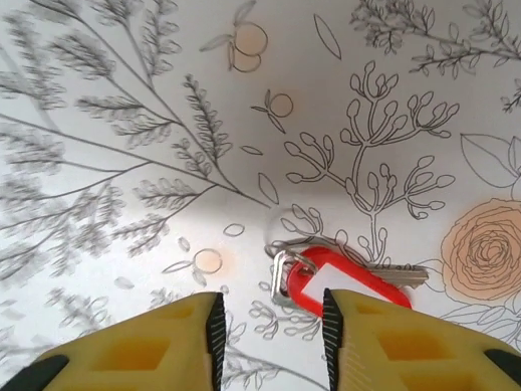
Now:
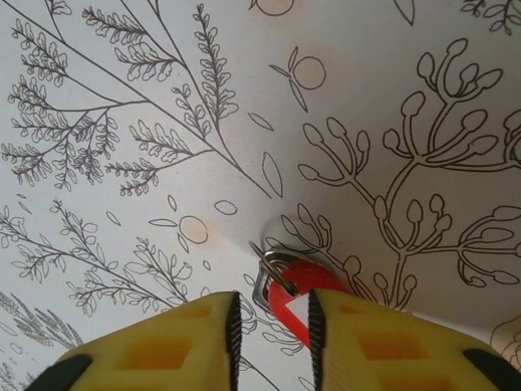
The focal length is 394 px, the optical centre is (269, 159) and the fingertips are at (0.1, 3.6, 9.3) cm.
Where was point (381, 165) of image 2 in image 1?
[344, 155]
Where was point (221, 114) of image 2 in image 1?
[218, 153]
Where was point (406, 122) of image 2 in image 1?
[352, 121]
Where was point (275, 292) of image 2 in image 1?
[292, 283]
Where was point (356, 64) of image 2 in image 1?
[312, 92]
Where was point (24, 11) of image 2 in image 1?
[10, 114]
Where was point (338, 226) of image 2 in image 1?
[325, 211]
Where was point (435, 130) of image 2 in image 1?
[370, 121]
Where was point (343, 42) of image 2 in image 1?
[300, 79]
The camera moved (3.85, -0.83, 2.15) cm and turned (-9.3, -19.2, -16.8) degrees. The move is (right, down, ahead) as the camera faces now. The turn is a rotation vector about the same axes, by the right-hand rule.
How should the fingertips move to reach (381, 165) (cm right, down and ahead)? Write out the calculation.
In image 1: (344, 155)
Lens distortion: small
Corrected for the turn = (344, 155) rotated by (9.3, 19.2, 16.8) degrees = (504, 132)
Parallax in x = 504 - 381 = 123 px
Pixels from centre = 504 - 269 = 235 px
Depth = (focal length * move right - pixels from centre * move ahead) / parallax = (394 * 3.85 - 235 * 2.15) / 123 = (1516.9 - 505.25) / 123 = 1011.65 / 123 = 8.2 cm
Right of the camera = (x - centre x) * depth / focal length = (381 - 269) * 8.2 / 394 = 2.3 cm
Down from the camera = (y - centre y) * depth / focal length = (165 - 159) * 8.2 / 394 = 0.1 cm
Offset = (right, down, depth) - fingertips = (2.3, 0.1, 8.2) - (0.1, 3.6, 9.3) = (2.2, -3.5, -1.1) cm
Between the fingers? no
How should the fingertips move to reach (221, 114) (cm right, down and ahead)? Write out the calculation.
In image 1: (218, 153)
Lens distortion: small
Corrected for the turn = (218, 153) rotated by (9.3, 19.2, 16.8) degrees = (364, 93)
Parallax in x = 364 - 221 = 143 px
Pixels from centre = 364 - 269 = 95 px
Depth = (focal length * move right - pixels from centre * move ahead) / parallax = (394 * 3.85 - 95 * 2.15) / 143 = (1516.9 - 204.25) / 143 = 1312.65 / 143 = 9.2 cm
Right of the camera = (x - centre x) * depth / focal length = (221 - 269) * 9.2 / 394 = -1.1 cm
Down from the camera = (y - centre y) * depth / focal length = (114 - 159) * 9.2 / 394 = -1.1 cm
Offset = (right, down, depth) - fingertips = (-1.1, -1.1, 9.2) - (0.1, 3.6, 9.3) = (-1.2, -4.7, -0.1) cm
Between the fingers? no
